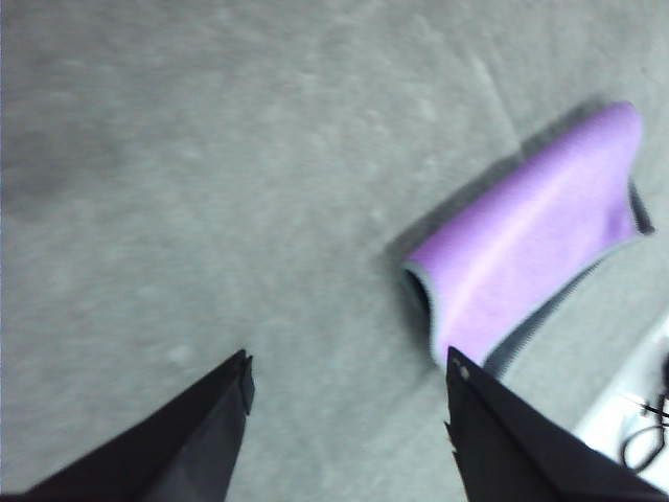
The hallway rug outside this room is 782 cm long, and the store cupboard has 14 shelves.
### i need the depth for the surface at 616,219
Approximately 390 mm.

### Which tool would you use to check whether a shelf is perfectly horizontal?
A spirit level

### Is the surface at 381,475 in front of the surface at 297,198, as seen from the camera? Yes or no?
no

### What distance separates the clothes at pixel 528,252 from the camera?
Somewhere near 338 mm.

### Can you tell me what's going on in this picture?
Two black gripper fingers reach in over a grey surface where a folded purple cloth with a grey underside is lying, with a dark cable near the right edge.

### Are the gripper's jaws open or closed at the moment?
Open

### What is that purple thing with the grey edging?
A folded cloth

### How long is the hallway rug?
The hallway rug is 782 cm long.

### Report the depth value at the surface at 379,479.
I'd say 308 mm.

